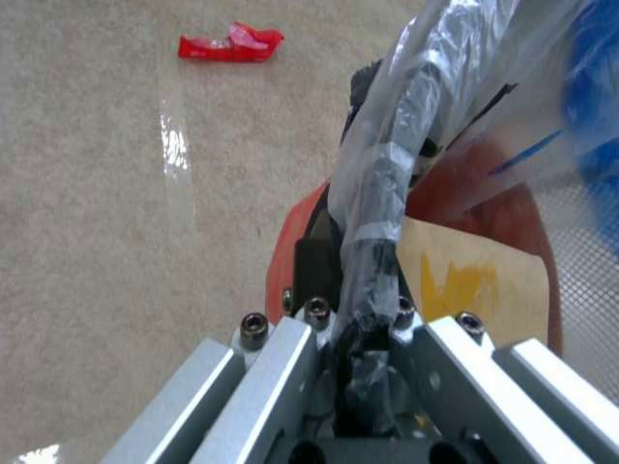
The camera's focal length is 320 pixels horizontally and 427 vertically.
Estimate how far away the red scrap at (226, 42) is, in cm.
69.1
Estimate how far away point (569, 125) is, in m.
0.16
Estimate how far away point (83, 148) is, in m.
0.47
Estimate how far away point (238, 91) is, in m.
0.64
